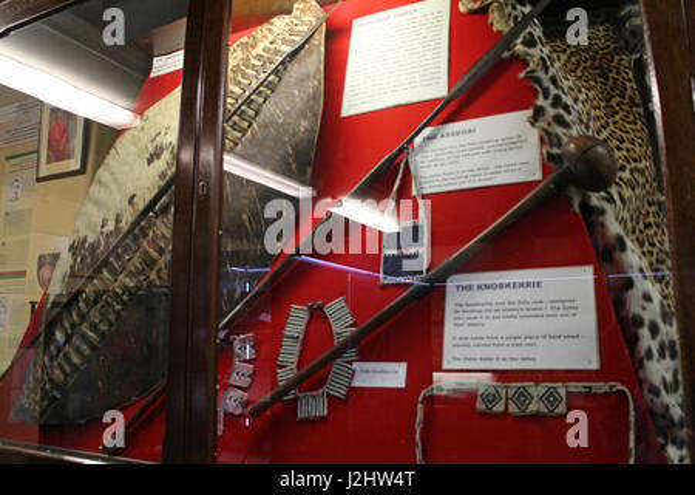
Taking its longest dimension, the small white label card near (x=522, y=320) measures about 0.21 m.
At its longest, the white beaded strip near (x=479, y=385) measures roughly 0.31 m.
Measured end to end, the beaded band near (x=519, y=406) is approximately 0.29 m.
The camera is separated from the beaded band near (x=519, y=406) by 1.37 m.
